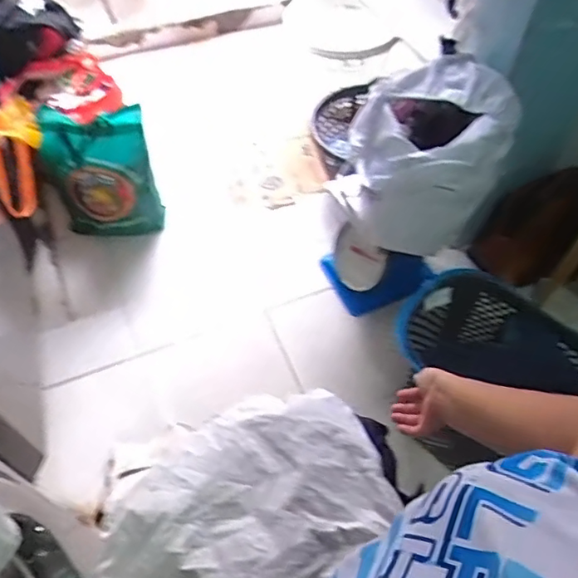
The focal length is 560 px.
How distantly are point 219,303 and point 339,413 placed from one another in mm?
845

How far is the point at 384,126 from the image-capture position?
1.374 meters

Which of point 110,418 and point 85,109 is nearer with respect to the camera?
point 110,418

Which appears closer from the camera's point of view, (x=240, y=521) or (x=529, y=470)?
(x=529, y=470)

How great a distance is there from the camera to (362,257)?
166.8cm

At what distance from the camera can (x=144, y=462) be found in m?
1.036

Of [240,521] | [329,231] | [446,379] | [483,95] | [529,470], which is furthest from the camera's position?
[329,231]

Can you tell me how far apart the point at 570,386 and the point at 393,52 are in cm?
130.8

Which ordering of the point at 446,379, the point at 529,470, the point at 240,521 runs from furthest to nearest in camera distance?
the point at 240,521 > the point at 446,379 > the point at 529,470

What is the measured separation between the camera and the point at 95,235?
6.148 ft

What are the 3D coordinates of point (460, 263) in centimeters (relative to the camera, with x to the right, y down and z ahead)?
(57.6, -8.5, 189.1)

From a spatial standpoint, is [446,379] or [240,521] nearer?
[446,379]

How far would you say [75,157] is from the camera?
163.1 cm

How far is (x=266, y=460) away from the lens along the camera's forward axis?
94.8cm

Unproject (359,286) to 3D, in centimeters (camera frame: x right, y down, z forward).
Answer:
(21.7, -0.6, 174.2)

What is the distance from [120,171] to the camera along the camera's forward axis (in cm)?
169.9

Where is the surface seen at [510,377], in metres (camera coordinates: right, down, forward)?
(0.493, 0.197, 1.254)

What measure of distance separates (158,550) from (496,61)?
133.6 centimetres

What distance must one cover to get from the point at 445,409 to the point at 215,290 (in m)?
1.205

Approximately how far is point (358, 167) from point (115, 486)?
38.37 inches

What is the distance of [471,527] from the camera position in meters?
0.307

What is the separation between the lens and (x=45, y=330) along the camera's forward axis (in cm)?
165.7

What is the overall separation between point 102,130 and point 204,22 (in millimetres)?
1214
